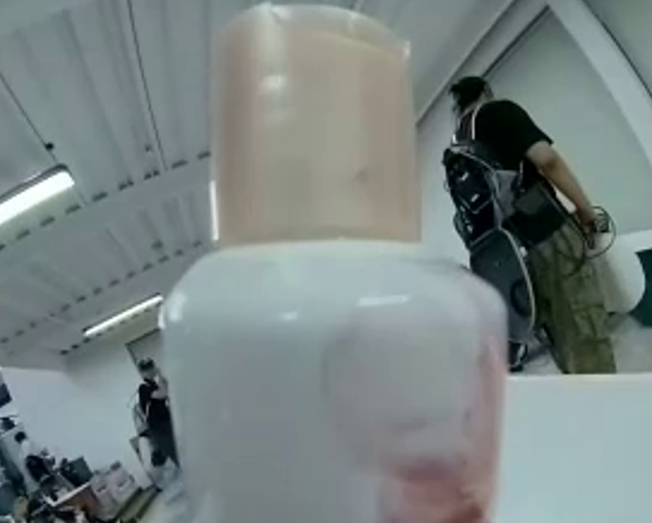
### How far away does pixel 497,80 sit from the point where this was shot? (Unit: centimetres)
344.0 centimetres

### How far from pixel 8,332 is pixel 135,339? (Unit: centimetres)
205.7 centimetres

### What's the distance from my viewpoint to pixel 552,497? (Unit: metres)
0.888 metres

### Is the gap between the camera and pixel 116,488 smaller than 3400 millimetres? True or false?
false

